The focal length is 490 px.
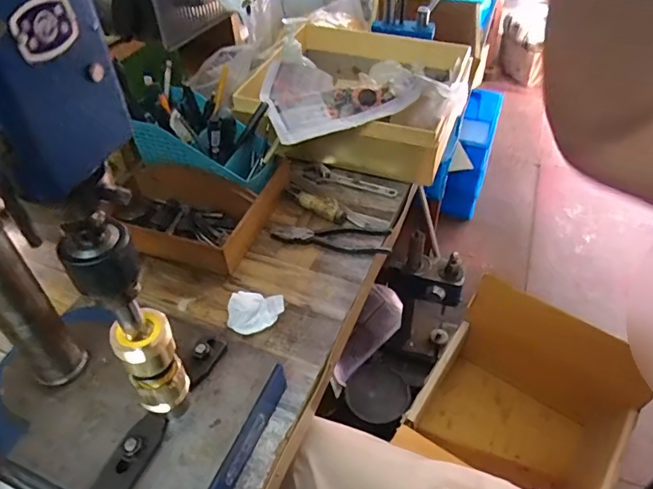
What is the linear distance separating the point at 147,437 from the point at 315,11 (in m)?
1.611

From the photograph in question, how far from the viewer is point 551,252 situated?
1.682 meters

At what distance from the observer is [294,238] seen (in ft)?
2.103

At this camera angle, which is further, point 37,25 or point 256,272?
point 256,272

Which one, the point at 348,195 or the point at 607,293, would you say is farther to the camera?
the point at 607,293

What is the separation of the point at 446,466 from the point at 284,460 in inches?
7.45

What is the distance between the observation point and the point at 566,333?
0.821m

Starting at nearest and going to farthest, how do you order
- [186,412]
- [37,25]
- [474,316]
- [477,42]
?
[37,25] < [186,412] < [474,316] < [477,42]

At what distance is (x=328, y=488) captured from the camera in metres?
0.572

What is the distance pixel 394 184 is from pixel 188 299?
333 millimetres

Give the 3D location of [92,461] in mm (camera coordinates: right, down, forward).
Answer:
(-191, 177, 408)

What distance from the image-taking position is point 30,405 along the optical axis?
0.446 m

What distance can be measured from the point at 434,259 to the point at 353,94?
21.04 inches

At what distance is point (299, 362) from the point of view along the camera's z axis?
52.6 centimetres

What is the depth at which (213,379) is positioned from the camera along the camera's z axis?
462mm

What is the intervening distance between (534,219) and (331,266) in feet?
4.619

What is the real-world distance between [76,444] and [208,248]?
244 mm

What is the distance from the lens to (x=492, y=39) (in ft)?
8.269

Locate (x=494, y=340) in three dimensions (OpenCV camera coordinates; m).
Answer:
(0.304, 0.174, 0.885)

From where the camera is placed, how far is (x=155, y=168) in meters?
0.676

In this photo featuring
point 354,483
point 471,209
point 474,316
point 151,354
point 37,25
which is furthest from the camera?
point 471,209

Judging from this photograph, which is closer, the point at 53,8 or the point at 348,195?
the point at 53,8

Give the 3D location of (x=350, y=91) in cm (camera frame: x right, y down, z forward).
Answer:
(3.4, -21.4, 68.1)
